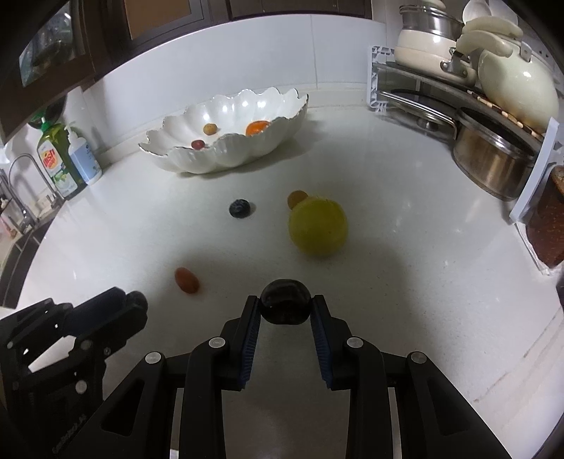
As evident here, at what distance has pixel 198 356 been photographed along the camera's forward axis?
0.07 meters

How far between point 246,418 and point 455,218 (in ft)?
0.93

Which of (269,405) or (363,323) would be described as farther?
(363,323)

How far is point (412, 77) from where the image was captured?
24.2 centimetres

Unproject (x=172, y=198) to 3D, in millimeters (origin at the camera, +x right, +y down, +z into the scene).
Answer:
(-154, -61, 267)

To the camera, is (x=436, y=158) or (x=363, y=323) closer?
(x=363, y=323)

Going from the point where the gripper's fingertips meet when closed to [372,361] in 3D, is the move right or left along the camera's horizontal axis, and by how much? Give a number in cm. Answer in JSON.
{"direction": "right", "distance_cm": 3.1}

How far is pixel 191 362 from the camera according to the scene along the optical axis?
0.06 m

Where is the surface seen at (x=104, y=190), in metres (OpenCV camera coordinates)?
(-0.389, -0.113, 0.339)

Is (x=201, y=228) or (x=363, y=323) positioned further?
(x=201, y=228)

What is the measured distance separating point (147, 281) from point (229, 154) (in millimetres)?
169

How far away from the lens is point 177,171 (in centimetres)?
27.6

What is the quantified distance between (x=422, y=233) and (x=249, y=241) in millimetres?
172

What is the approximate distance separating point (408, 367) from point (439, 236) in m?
0.17

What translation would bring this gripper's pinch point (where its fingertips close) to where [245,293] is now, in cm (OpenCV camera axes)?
(-3.3, 0.4, 4.1)

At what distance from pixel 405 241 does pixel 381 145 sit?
0.20 metres

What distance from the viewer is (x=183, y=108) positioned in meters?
0.41

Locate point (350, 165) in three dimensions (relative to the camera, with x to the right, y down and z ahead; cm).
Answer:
(8.8, -10.4, 27.0)

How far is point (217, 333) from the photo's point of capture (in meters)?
0.15

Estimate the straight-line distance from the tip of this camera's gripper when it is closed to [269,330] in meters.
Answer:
0.04

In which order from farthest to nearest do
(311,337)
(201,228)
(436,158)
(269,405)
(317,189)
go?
(436,158) > (317,189) > (201,228) > (311,337) > (269,405)

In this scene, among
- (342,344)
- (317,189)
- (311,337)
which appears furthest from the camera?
(317,189)

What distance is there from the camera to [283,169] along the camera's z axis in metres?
0.28

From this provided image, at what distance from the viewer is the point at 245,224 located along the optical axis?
0.22 metres

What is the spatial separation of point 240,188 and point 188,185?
0.09 m

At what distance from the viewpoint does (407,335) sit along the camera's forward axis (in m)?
0.13

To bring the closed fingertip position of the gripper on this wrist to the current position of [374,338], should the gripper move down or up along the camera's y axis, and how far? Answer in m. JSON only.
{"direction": "down", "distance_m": 0.032}
